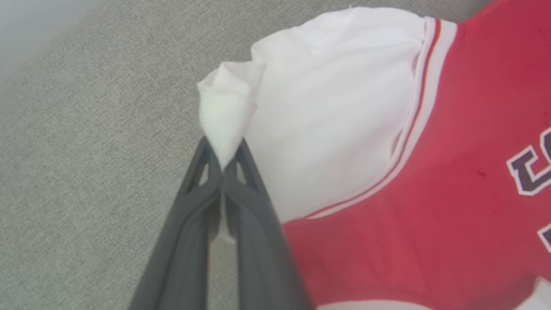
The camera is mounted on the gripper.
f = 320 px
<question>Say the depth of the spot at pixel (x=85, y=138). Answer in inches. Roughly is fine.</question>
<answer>~9 in</answer>
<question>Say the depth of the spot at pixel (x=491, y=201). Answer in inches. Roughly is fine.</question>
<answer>~8 in</answer>
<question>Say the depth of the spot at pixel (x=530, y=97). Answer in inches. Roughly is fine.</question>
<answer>~9 in</answer>
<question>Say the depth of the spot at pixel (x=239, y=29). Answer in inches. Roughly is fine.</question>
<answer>~9 in</answer>
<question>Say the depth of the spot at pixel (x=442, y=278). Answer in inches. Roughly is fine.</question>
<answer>~8 in</answer>
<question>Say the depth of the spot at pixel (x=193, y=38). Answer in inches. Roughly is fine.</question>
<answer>~9 in</answer>
